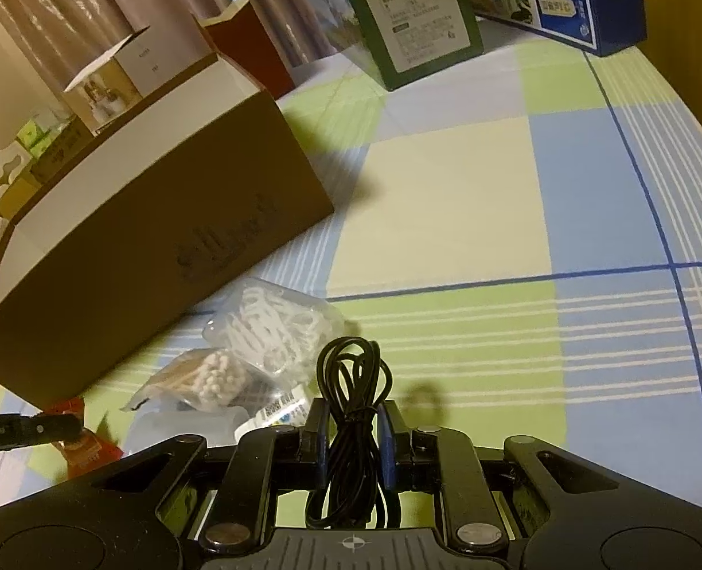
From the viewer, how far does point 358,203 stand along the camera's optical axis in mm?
339

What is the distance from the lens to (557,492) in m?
0.063

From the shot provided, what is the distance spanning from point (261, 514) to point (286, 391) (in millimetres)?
181

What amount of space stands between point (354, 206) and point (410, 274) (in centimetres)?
9.2

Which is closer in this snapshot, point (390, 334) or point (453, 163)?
point (390, 334)

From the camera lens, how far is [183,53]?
138.2 cm

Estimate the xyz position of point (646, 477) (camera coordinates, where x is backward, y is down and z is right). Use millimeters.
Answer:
(-145, 85, 133)

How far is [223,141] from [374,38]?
23.2cm

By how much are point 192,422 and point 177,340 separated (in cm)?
11.3

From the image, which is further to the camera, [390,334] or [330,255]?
[330,255]

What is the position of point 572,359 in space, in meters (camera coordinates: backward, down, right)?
(-0.197, 0.037, 0.113)

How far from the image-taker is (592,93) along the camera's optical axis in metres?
0.317

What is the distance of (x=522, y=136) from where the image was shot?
31.6cm

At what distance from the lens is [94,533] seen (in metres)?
0.049

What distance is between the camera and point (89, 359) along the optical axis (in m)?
0.321

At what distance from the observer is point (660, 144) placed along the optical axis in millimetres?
254

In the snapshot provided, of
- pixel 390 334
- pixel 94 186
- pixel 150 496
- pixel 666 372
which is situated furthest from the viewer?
pixel 94 186
